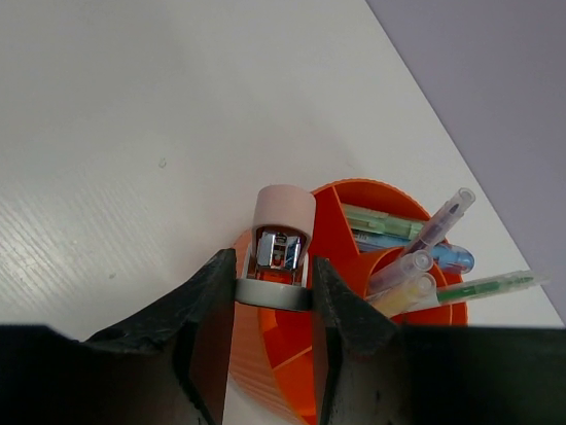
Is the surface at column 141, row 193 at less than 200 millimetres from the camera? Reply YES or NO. NO.
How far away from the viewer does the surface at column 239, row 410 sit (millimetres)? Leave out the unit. 72
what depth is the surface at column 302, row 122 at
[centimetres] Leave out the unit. 34.8
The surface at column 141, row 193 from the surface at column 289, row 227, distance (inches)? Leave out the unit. 6.6
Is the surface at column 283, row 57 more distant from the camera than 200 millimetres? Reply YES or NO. YES.
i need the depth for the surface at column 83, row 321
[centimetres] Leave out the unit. 23.7
